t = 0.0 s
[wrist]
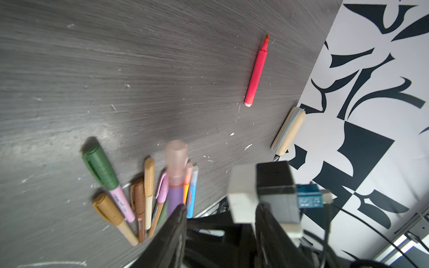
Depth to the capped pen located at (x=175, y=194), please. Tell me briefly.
Roughly 253 millimeters from the viewpoint.
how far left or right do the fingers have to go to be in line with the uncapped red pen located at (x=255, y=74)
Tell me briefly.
69 millimeters to the right, approximately.
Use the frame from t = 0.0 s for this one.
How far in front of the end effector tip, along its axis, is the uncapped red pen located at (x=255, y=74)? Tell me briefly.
229 millimeters.
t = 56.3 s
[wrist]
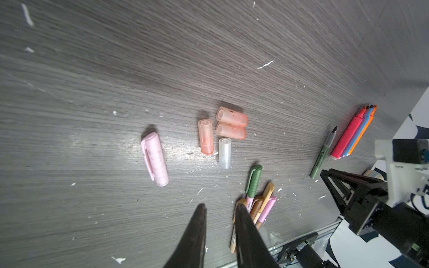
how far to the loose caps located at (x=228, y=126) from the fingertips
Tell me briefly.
Approximately 95 millimeters.
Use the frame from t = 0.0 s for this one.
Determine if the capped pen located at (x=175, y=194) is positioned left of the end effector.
Yep.
